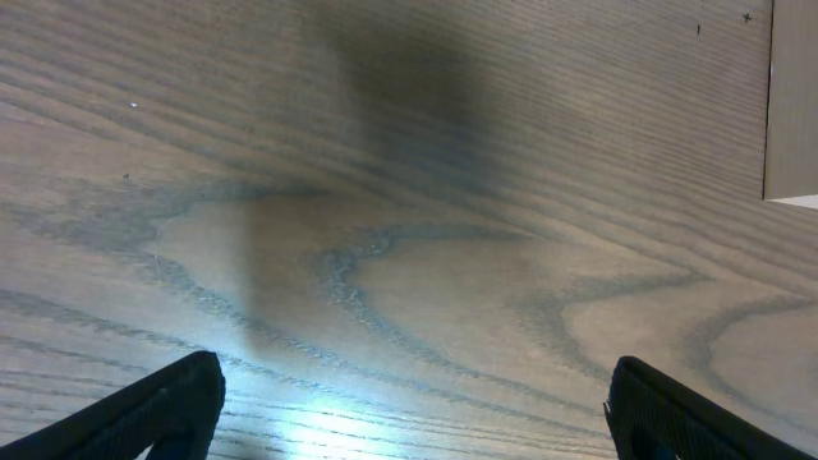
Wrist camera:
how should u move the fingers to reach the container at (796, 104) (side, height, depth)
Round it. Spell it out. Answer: twenty-two centimetres to the right, then three centimetres up, then seventeen centimetres forward
